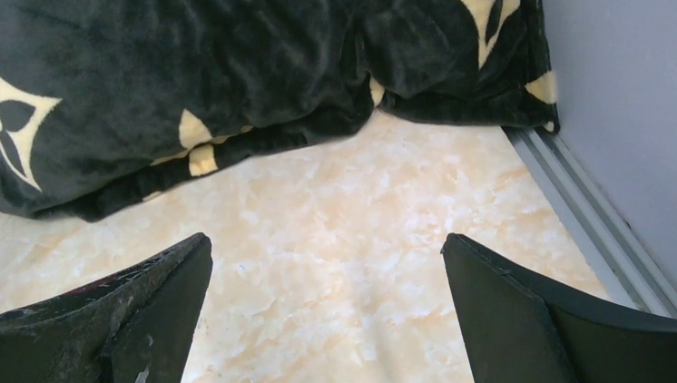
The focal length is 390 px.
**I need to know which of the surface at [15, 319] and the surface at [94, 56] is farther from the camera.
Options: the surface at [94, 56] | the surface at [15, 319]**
the surface at [94, 56]

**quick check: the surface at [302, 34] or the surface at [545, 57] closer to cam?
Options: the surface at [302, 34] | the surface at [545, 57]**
the surface at [302, 34]

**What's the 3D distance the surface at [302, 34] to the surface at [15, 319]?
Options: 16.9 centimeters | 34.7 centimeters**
34.7 centimeters

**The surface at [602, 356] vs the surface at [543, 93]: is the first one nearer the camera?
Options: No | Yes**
Yes

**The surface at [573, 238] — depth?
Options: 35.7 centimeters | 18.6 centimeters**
35.7 centimeters

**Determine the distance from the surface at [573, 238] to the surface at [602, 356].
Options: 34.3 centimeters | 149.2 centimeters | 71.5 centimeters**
34.3 centimeters

